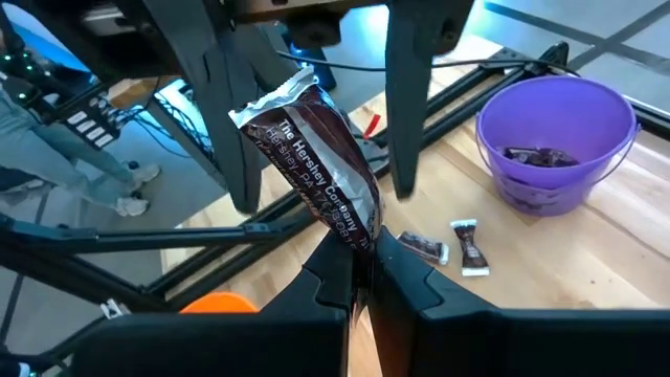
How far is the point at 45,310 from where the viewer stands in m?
1.945

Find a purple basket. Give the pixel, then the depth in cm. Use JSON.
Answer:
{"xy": [555, 141], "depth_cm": 46.3}

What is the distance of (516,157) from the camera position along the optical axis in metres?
0.450

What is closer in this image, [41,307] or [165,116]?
[165,116]

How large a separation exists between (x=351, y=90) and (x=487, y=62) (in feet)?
5.278

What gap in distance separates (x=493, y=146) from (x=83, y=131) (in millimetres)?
1626

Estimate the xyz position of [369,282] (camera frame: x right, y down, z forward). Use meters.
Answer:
(0.010, 0.026, 0.093)

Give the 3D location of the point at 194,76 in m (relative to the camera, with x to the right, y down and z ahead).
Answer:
(-0.043, -0.034, 0.106)

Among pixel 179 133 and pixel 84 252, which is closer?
pixel 84 252

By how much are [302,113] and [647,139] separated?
546 millimetres

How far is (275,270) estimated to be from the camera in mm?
527

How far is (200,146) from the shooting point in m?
1.573

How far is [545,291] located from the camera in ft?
1.232

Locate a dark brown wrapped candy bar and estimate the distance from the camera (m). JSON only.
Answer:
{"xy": [314, 157], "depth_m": 0.082}

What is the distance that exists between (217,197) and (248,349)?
77.50 inches

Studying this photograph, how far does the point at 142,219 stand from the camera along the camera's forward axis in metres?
2.034

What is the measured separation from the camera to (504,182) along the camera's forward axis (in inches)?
16.04

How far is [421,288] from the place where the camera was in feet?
0.218

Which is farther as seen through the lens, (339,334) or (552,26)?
(552,26)
